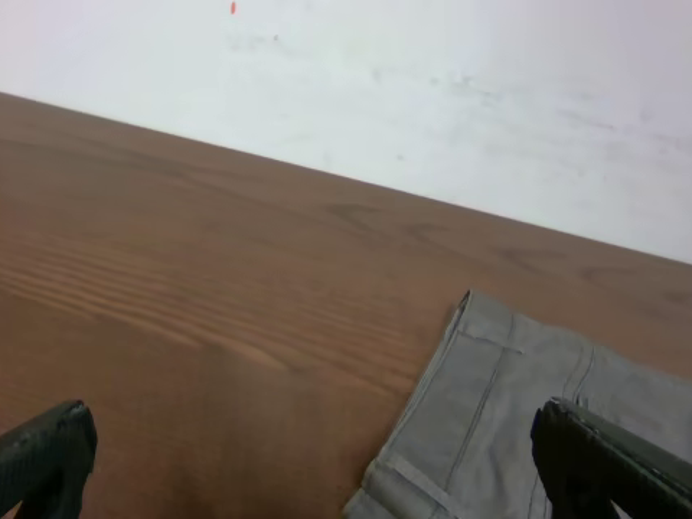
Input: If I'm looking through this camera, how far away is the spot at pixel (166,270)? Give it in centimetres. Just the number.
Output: 36.8
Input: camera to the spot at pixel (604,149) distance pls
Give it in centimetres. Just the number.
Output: 55.9
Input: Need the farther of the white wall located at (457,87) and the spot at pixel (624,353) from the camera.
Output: white wall located at (457,87)
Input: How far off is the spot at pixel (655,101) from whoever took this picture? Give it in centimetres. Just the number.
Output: 53.0
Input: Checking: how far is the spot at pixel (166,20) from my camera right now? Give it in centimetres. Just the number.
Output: 52.2
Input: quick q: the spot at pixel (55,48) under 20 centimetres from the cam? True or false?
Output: False
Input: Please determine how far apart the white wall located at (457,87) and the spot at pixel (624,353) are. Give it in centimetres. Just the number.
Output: 32.2
